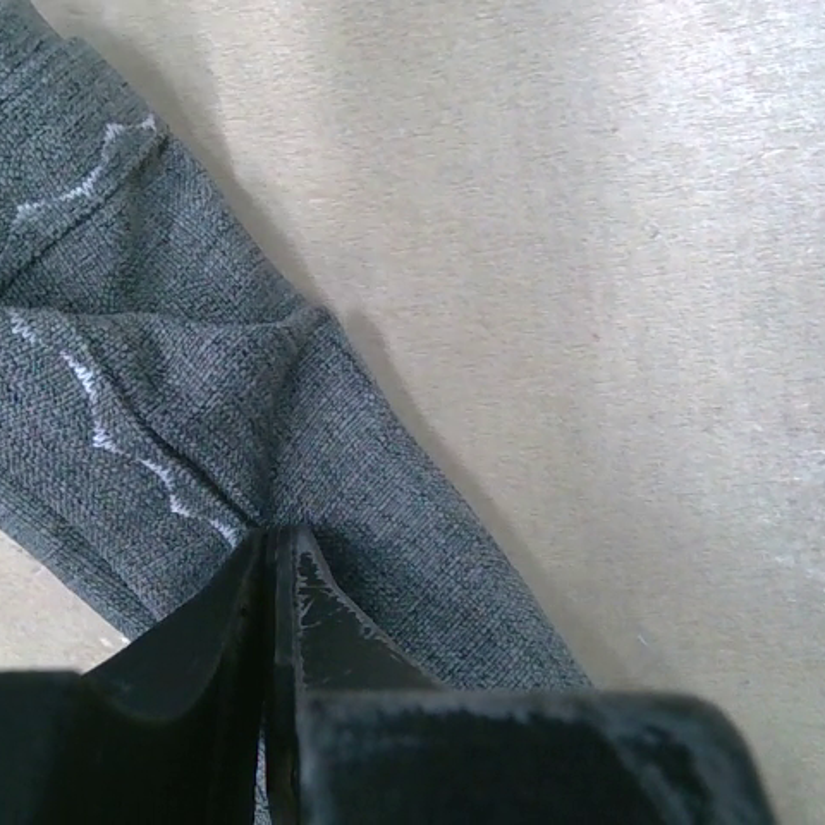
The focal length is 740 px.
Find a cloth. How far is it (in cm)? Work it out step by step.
Location: (21, 279)
Edge pixels: (22, 545), (290, 288)
Apparent size = √((290 − 22)² + (545 − 288)²) = 371 px
Real size ≈ 7.3 cm
Depth = focal length × real size ÷ apparent size = 740 × 7.3 ÷ 371 = 14.6 cm
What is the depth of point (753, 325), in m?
0.143
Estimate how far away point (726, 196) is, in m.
0.141
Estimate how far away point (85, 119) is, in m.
0.136
